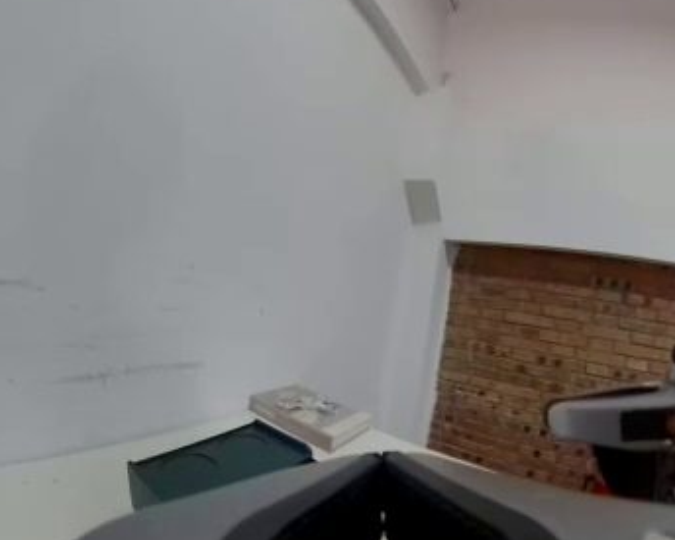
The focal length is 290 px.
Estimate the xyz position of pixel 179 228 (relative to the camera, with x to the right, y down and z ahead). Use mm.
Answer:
(-305, -85, 550)

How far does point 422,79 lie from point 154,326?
143.0 centimetres

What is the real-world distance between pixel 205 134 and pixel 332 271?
0.53 metres

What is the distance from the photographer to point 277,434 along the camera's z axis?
462 mm

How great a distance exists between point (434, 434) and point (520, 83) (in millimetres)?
1895

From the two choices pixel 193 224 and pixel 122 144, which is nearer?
pixel 122 144

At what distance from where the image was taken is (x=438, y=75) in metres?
1.41

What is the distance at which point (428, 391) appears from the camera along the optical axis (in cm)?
139.3

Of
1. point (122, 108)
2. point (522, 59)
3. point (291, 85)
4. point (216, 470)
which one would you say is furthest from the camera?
point (522, 59)

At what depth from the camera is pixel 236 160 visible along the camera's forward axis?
0.64 meters

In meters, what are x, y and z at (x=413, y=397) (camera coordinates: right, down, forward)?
(0.350, 0.596, 1.268)

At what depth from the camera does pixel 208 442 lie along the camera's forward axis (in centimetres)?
40.0

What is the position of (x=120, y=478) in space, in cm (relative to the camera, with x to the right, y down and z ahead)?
(-35.4, 31.0, 34.5)

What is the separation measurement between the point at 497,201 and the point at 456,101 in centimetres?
58.8

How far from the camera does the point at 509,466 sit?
44.08 inches

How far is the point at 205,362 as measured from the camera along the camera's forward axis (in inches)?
23.63

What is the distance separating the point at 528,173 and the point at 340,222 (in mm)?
909

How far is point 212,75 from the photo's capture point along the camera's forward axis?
1.857 ft

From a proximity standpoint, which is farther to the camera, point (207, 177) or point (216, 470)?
point (207, 177)

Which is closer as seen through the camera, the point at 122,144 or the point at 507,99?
the point at 122,144

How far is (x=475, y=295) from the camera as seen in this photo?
1385mm

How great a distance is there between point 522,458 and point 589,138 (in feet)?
5.12

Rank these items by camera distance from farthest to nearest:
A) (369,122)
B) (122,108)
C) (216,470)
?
(369,122) > (122,108) > (216,470)
